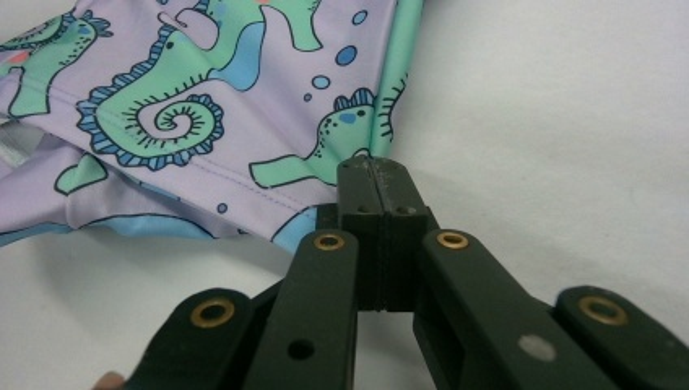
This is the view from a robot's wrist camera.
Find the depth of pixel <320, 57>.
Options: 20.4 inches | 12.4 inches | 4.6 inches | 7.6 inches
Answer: 4.6 inches
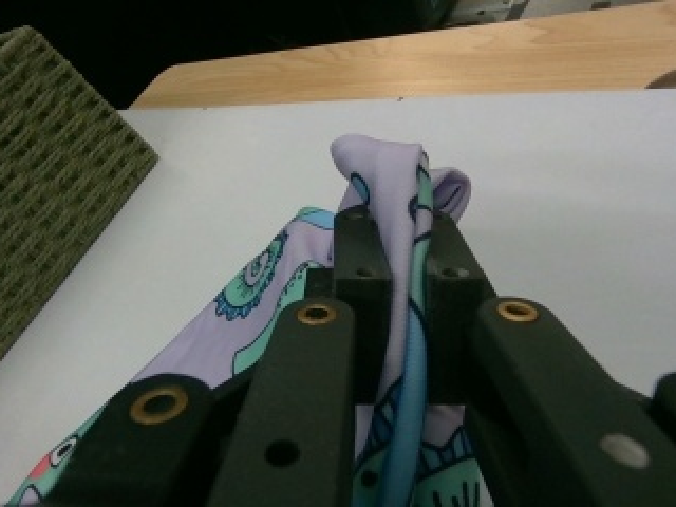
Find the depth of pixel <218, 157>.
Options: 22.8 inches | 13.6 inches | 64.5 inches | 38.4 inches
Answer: 13.6 inches
